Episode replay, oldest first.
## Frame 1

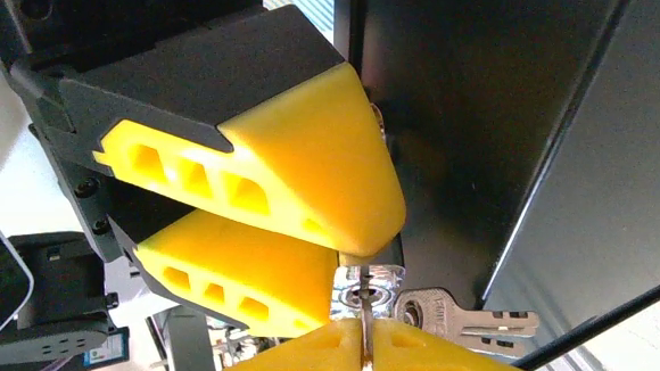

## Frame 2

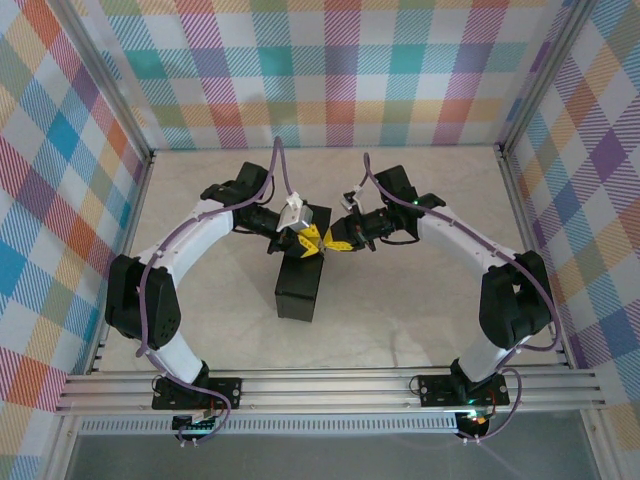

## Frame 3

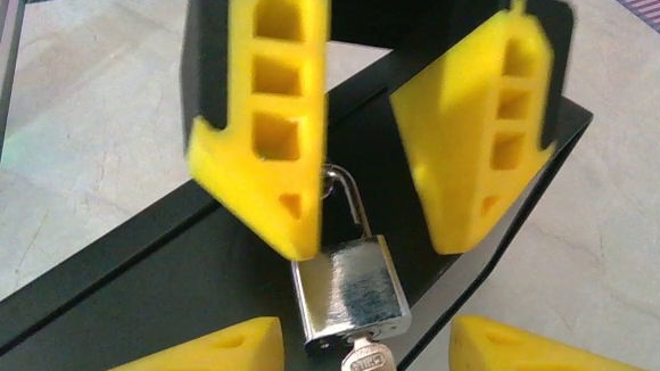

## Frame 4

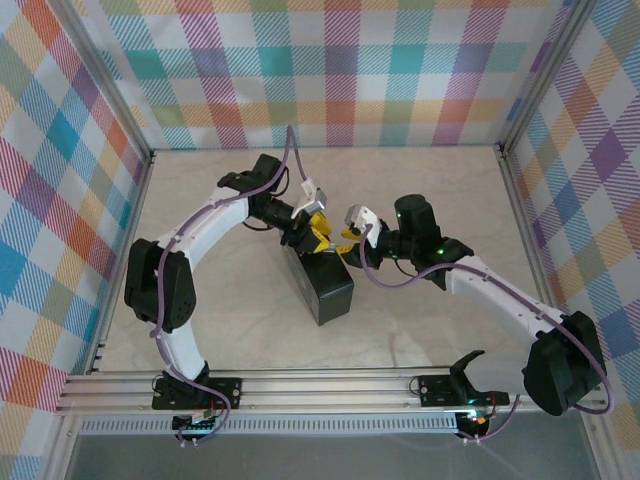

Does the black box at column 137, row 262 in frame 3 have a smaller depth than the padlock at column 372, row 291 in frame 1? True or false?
False

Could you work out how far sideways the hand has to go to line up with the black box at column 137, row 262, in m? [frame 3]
0.071 left

